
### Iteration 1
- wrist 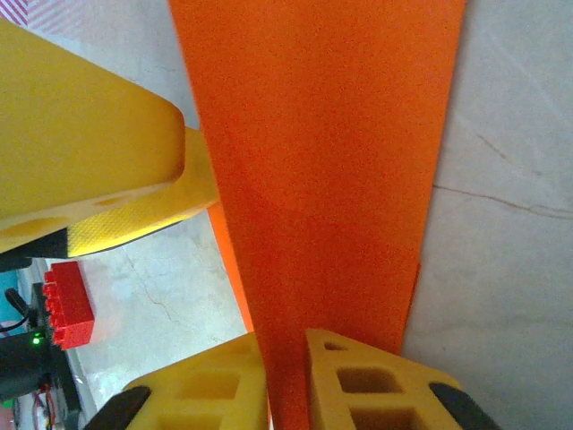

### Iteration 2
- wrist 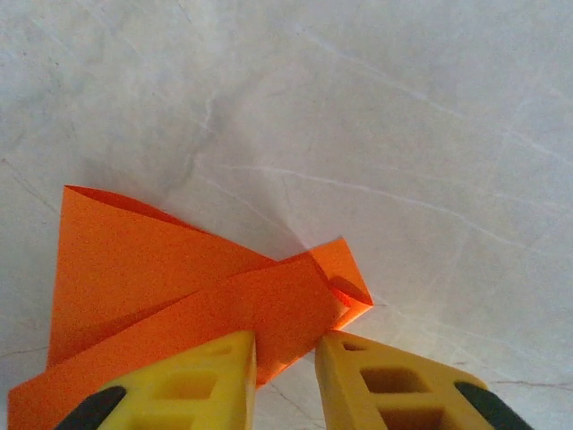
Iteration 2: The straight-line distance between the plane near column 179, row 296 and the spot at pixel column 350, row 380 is 0.050 m.
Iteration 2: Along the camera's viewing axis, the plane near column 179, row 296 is 0.094 m out.
